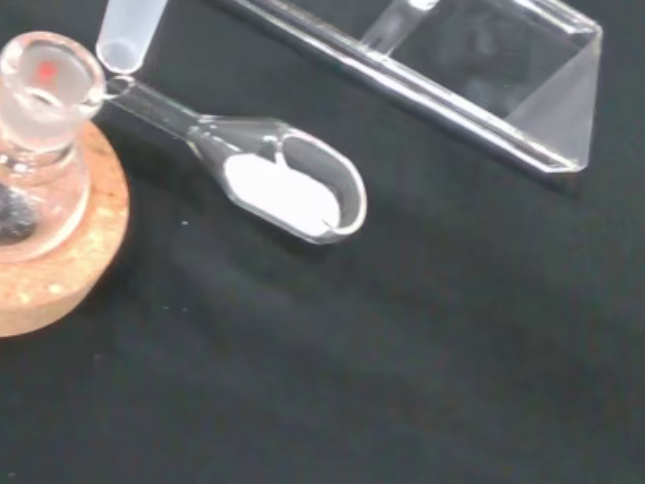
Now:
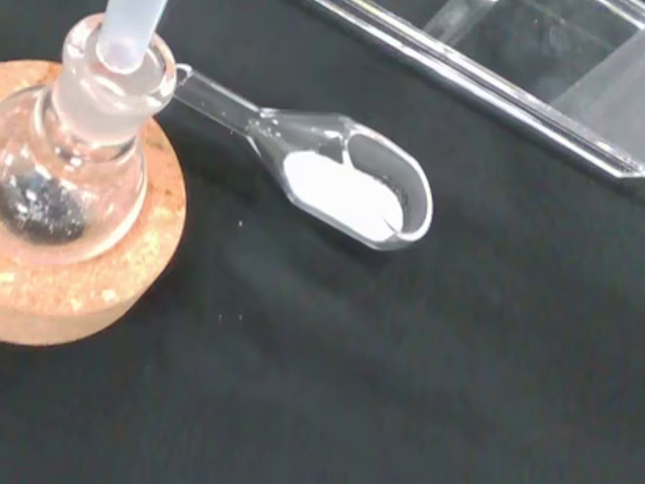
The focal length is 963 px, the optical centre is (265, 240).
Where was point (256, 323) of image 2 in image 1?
[200, 314]
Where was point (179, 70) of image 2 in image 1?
[118, 81]
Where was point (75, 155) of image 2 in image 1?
[19, 162]
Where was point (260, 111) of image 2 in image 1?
[199, 117]
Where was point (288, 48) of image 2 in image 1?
[229, 58]
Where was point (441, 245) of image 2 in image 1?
[377, 239]
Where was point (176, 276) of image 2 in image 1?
[124, 272]
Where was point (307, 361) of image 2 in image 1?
[249, 349]
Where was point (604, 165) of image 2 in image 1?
[534, 161]
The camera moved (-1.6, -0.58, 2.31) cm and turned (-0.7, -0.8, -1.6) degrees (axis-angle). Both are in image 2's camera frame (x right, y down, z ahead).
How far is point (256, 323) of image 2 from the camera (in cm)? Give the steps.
Match in image 1: (200, 314)
Lens distortion: small
Corrected for the turn = (200, 314) rotated by (0.7, 0.8, 1.6) degrees = (212, 300)
Shift in x = 212 - 256 = -44 px
Pixels from centre = 212 - 265 = -53 px
Depth = (focal length * move right - pixels from centre * move ahead) / shift = (963 * (-1.6) - (-53) * 2.31) / (-44) = (-1540.8 - (-122.43)) / (-44) = -1418.37 / (-44) = 32.2 cm
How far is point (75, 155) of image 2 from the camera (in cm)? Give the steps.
Match in image 1: (19, 162)
Lens distortion: small
Corrected for the turn = (19, 162) rotated by (0.7, 0.8, 1.6) degrees = (35, 144)
Shift in x = 35 - 75 = -40 px
Pixels from centre = 35 - 265 = -230 px
Depth = (focal length * move right - pixels from centre * move ahead) / shift = (963 * (-1.6) - (-230) * 2.31) / (-40) = (-1540.8 - (-531.3)) / (-40) = -1009.5 / (-40) = 25.2 cm
